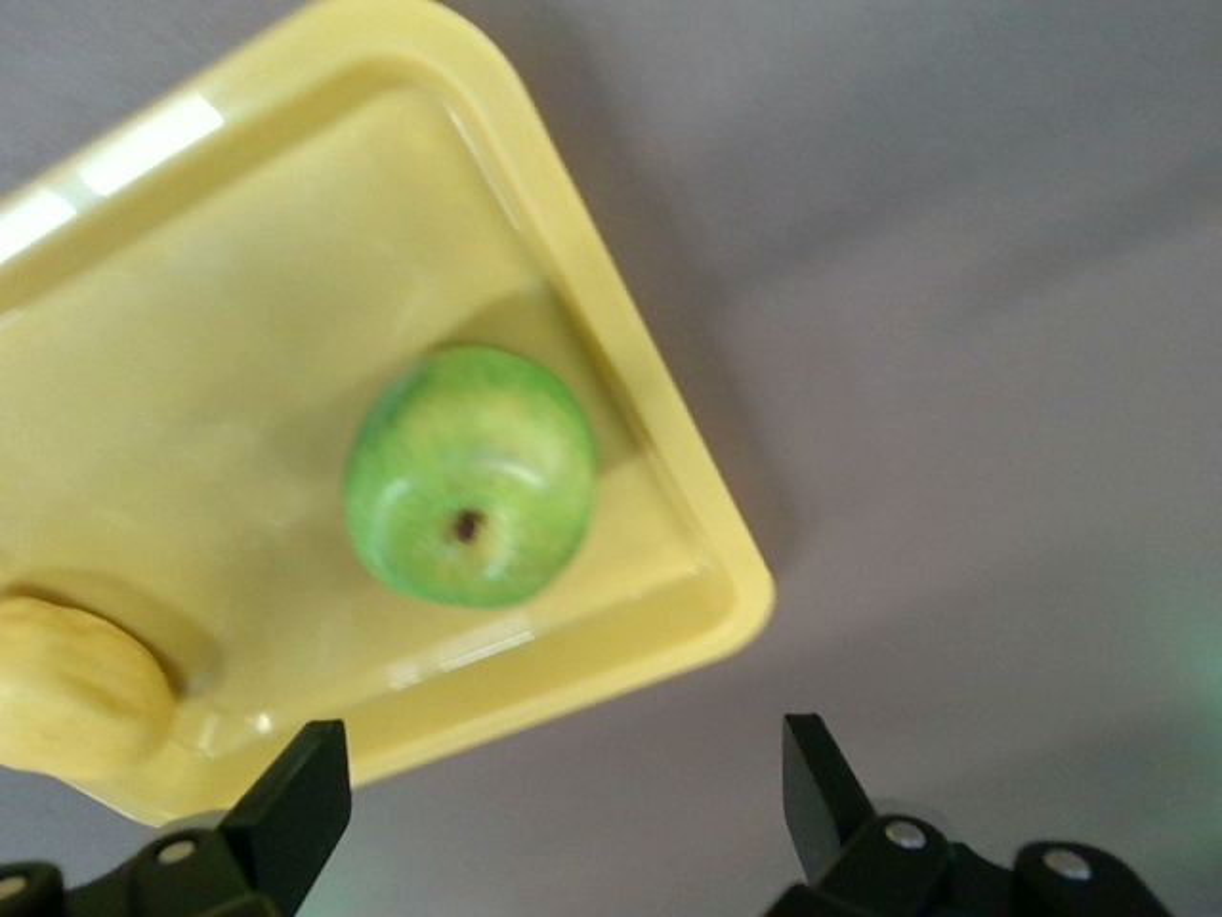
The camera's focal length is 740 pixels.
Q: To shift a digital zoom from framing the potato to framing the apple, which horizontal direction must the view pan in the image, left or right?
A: right
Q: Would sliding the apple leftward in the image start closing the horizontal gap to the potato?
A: yes
